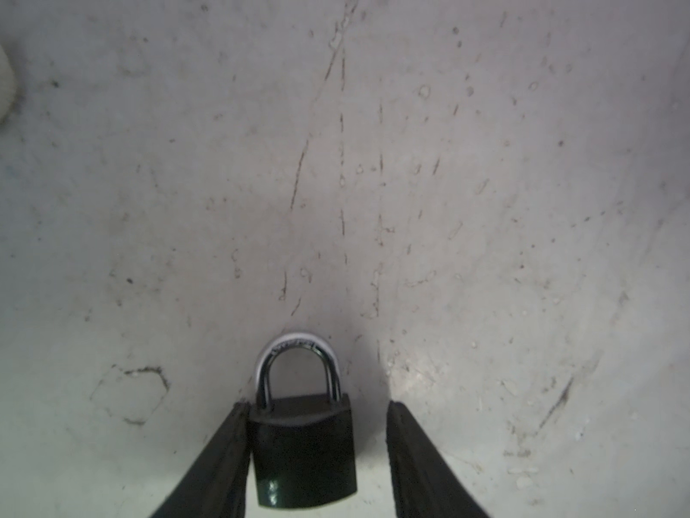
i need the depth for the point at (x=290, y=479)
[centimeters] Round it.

9cm.

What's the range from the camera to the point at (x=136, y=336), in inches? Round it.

3in.

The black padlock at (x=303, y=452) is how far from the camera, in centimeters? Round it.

9cm.

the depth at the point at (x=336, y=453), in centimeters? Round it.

9cm.

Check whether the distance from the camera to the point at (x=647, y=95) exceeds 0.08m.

Yes.

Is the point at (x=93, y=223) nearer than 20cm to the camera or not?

Yes.

